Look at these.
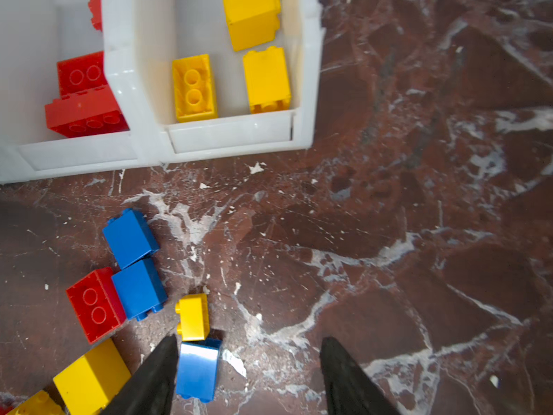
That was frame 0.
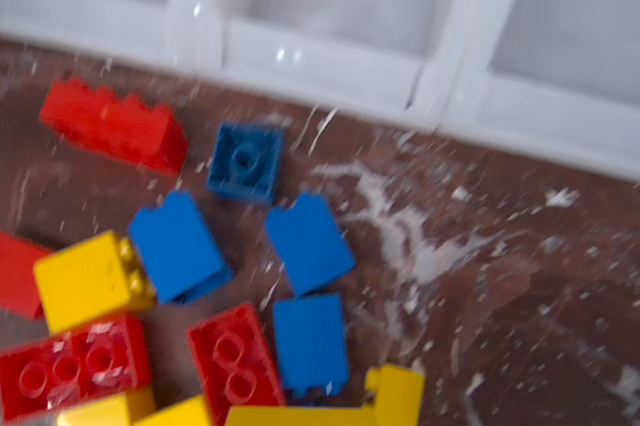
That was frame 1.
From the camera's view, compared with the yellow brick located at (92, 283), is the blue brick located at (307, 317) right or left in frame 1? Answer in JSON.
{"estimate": "right"}
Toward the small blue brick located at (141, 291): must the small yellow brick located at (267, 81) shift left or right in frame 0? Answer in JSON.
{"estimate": "left"}
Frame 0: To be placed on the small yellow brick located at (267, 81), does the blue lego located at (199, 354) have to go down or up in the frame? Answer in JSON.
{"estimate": "up"}
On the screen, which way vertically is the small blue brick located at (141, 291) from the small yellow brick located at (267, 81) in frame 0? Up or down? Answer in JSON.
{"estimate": "down"}
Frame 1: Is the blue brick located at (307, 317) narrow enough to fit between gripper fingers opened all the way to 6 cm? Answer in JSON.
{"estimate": true}
